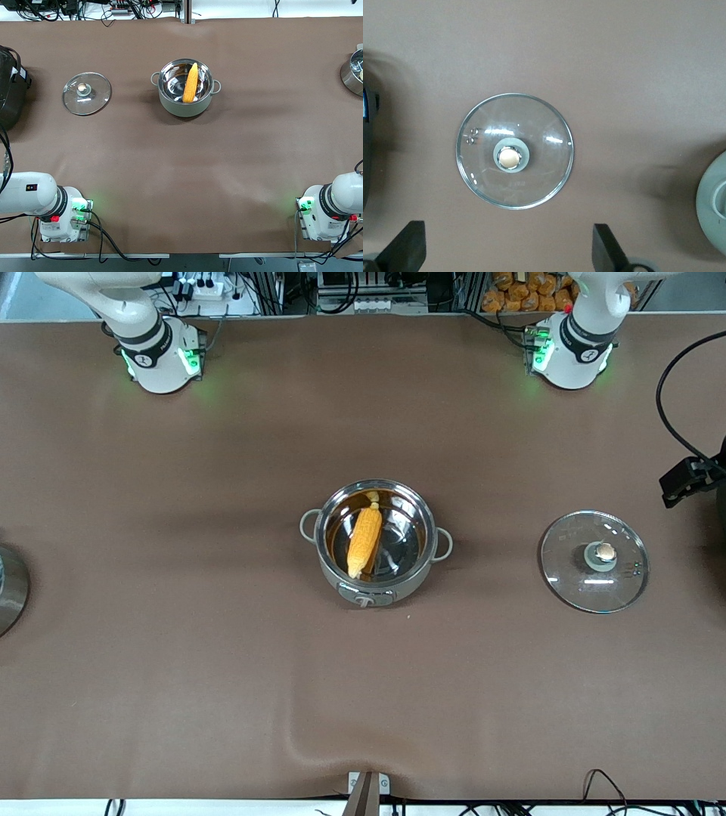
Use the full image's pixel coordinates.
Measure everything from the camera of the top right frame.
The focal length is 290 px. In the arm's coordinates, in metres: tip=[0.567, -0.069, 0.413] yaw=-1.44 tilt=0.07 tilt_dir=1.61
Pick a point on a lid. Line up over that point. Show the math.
Lid: pixel (515, 150)
Going straight down, the gripper lands at: (537, 145)
Offset right in the image ≈ -0.038 m
Offset up in the image ≈ -0.002 m
Image right, in the arm's axes = (cos(yaw), sin(yaw)) = (cos(-1.44), sin(-1.44)) = (0.130, -0.991)
Image up, in the arm's axes = (-sin(yaw), cos(yaw)) = (0.991, 0.130)
Move = offset right × image right + offset up × image up = -0.038 × (0.130, -0.991) + (-0.002) × (0.991, 0.130) = (-0.007, 0.037) m
Target = tip + move = (0.567, -0.069) + (-0.007, 0.037) = (0.560, -0.032) m
Length of the move = √((-0.007)² + 0.037²) = 0.038 m
Lined up before the move (within 0.02 m)? 0.038 ≥ 0.02, so no
